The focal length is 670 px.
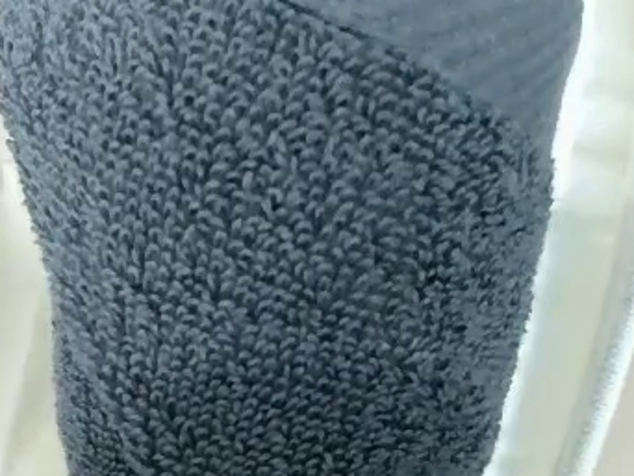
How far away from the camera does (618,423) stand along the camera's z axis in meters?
0.260

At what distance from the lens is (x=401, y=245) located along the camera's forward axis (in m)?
0.066

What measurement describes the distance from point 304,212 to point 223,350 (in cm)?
1.6

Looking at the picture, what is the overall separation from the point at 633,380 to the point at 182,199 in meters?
0.248

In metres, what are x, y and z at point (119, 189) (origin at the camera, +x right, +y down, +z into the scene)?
(-0.019, -0.005, 0.063)

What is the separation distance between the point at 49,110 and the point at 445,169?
39 mm

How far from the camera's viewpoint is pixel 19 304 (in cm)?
25.4

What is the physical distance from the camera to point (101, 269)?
0.066 metres

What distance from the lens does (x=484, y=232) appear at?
0.069 meters

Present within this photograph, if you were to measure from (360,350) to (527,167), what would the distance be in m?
0.026

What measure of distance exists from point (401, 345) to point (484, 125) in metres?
0.024

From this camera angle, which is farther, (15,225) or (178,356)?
(15,225)

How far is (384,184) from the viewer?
0.210 feet

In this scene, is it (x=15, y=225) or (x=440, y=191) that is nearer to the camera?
(x=440, y=191)

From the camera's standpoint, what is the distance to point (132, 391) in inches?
2.70

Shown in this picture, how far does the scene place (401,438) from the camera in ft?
0.240

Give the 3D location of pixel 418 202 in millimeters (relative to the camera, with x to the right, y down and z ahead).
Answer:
(10, -4, 65)

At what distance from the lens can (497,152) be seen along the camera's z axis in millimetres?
67

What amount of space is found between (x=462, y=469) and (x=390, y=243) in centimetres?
3.3

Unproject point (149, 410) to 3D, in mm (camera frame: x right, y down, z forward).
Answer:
(-18, 18, 69)
